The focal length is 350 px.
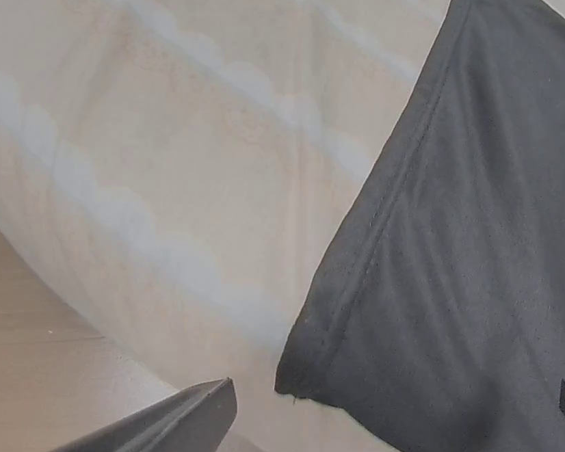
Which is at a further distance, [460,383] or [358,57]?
[358,57]

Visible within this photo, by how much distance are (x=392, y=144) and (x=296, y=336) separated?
0.310 feet

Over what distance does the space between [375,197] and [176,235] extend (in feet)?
0.26

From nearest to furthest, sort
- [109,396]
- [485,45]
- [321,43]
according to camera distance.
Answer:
[321,43] → [485,45] → [109,396]

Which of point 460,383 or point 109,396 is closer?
point 460,383

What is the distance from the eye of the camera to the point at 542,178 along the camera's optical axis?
0.533 feet

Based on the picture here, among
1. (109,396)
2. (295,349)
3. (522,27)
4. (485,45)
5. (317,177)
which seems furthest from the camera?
(109,396)

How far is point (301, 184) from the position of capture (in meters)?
0.14

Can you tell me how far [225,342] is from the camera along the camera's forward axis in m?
0.12

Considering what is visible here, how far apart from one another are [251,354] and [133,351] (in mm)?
55

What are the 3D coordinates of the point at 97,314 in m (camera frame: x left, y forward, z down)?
(0.077, 0.144, 0.036)

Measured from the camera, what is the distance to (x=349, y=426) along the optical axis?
0.12 metres

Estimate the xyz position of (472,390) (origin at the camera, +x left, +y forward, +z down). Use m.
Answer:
(-0.072, 0.121, 0.068)

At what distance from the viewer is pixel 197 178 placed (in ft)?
0.44

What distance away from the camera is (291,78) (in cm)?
16.0

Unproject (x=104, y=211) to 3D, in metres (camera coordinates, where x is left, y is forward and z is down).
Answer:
(0.065, 0.129, -0.005)

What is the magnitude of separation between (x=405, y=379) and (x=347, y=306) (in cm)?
3.6

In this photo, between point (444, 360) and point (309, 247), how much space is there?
6.8 centimetres

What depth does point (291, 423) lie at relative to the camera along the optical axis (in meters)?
0.12

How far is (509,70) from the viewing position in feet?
0.65

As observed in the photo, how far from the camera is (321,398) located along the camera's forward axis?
11.9 cm

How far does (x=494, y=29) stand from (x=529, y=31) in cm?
5.8

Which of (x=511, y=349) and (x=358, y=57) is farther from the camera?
(x=358, y=57)
